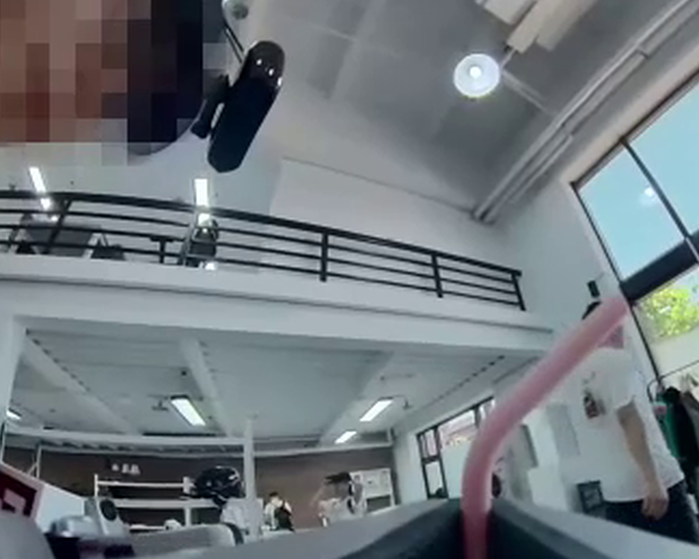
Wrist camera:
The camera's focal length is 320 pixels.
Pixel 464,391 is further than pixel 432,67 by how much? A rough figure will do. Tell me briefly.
0.7 m, approximately.

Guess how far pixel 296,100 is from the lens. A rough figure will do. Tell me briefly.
Estimated at 4.6 m.

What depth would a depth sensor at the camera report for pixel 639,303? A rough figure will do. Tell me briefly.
Looks like 2.4 m.

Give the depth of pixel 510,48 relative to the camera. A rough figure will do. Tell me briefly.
Around 3.1 m.

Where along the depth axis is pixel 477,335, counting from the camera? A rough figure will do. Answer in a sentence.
It's 3.0 m away.

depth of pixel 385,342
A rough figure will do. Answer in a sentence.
That's 2.8 m.

